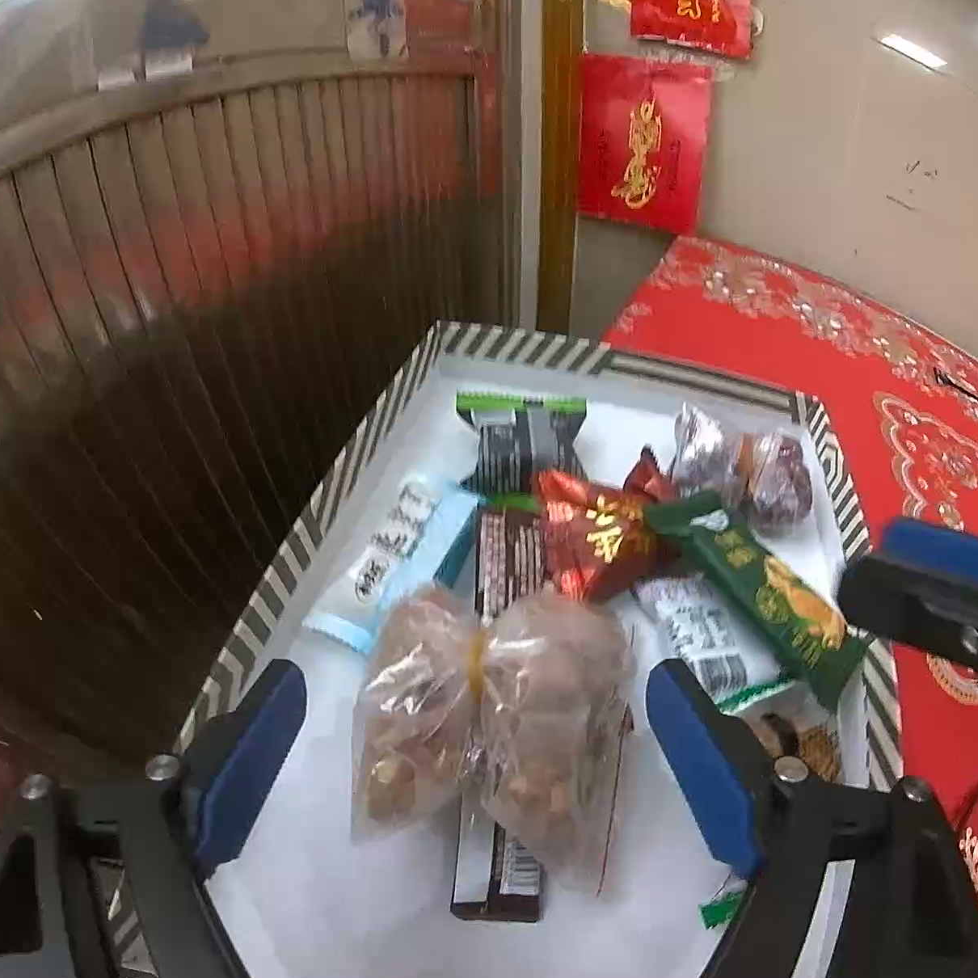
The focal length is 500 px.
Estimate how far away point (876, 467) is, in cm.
24.2
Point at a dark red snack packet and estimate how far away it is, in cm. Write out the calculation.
Pixel: (600, 544)
Endpoints: (590, 483), (608, 597)
Apparent size = √((608 − 590)² + (597 − 483)²) = 115 px
Physical size ≈ 4.2 cm
Depth = focal length × physical size / apparent size = 500 × 4.2 / 115 = 18.3 cm
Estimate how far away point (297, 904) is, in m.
0.115
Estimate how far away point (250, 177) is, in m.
0.226
